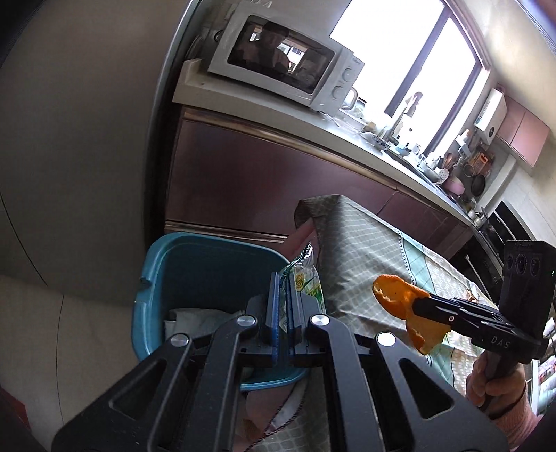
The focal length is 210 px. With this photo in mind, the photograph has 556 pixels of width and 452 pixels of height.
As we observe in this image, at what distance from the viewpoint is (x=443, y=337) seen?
0.13 metres

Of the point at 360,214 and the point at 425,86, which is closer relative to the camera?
the point at 360,214

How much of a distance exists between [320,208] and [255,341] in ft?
1.24

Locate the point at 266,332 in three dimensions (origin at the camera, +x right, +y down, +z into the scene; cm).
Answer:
(-0.5, 4.1, 7.3)

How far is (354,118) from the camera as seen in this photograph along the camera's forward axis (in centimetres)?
97.1

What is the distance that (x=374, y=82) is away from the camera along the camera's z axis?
1.01 metres

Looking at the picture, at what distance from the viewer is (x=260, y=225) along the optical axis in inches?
25.18

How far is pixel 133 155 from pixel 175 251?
0.20 meters

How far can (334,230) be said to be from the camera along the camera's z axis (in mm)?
350

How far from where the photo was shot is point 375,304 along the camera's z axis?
0.24 metres

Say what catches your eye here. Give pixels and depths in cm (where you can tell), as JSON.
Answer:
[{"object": "draped cloth", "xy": [354, 250], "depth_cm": 30.3}, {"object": "bin", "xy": [195, 264], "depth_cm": 27.3}, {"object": "peel", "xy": [400, 303], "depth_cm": 16.0}, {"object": "green snack wrapper", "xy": [306, 278]}]

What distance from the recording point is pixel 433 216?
3.102 ft

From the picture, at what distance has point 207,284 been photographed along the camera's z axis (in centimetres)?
29.4

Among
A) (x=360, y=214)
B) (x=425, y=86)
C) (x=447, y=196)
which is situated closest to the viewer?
(x=360, y=214)

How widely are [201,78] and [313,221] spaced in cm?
42.8

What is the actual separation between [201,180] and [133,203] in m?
0.17

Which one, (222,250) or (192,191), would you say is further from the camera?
(192,191)

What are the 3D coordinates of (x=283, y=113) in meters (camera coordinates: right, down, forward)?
(0.006, -0.235, 0.413)
